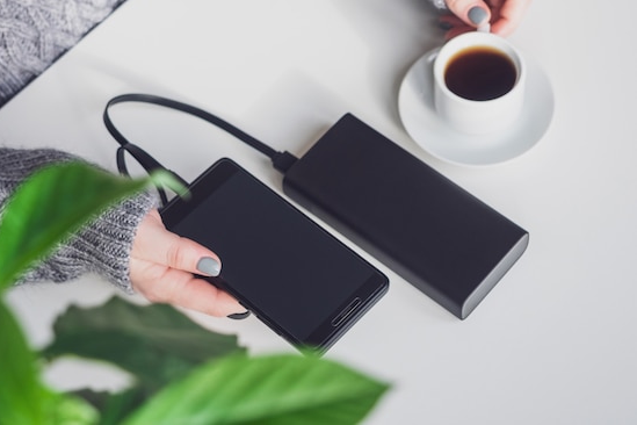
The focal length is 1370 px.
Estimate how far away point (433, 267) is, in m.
0.932
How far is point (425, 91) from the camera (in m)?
1.011
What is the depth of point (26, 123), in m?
1.046
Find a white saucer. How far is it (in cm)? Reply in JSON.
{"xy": [467, 143], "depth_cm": 98.8}
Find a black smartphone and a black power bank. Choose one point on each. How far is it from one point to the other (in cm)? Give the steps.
Black smartphone: at (275, 258), depth ~ 94.6 cm
Black power bank: at (406, 214), depth ~ 95.5 cm
Gap across the image ~ 9.6 cm
Depth gap = 95.5 - 94.6 = 0.9 cm
Total distance = sqrt(gap across the image**2 + depth gap**2) = sqrt(9.6**2 + 0.9**2) = 9.6 cm
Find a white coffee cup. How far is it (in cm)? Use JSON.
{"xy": [478, 83], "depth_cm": 98.3}
